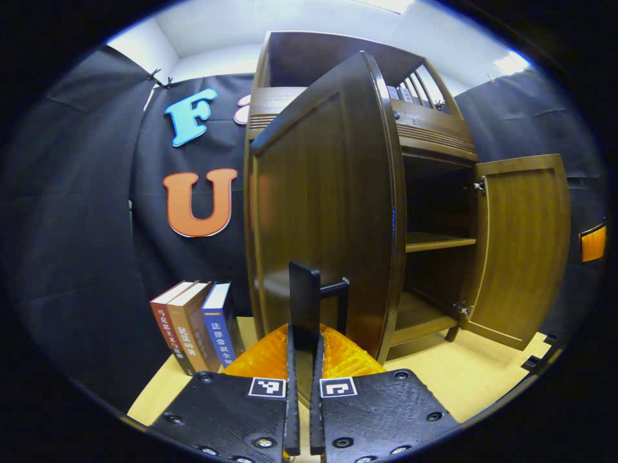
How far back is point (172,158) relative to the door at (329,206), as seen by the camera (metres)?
about 0.507 meters
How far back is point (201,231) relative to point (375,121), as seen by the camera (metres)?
about 0.600 meters
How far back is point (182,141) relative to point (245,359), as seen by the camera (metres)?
about 0.583 meters
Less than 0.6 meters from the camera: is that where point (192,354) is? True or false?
true
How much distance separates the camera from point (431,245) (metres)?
about 0.353 meters
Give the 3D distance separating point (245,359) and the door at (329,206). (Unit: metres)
about 0.130 meters
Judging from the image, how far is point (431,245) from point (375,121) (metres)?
about 0.335 meters
